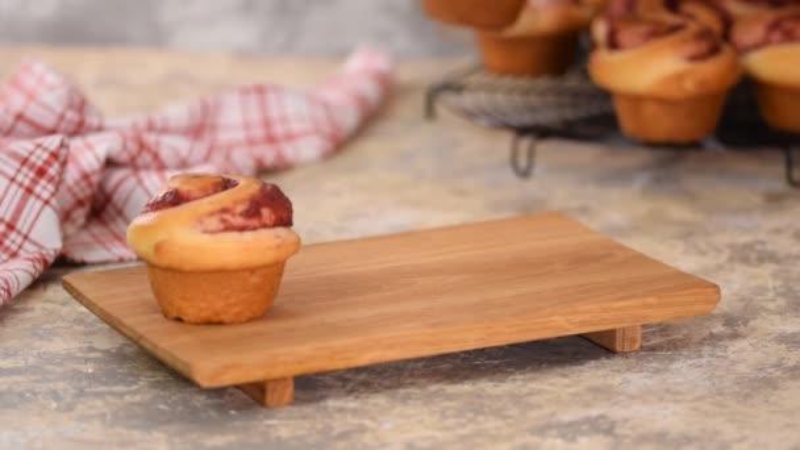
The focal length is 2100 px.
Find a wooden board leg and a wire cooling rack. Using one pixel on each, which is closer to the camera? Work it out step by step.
Wooden board leg: pixel (619, 338), depth ≈ 91.9 cm
Wire cooling rack: pixel (586, 115), depth ≈ 135.0 cm
Compare the depths: 91.9 < 135.0
Answer: wooden board leg
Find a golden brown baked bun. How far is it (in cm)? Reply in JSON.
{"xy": [215, 246], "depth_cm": 84.5}
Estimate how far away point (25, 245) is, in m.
1.015
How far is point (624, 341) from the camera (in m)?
0.920
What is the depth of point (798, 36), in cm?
115.1
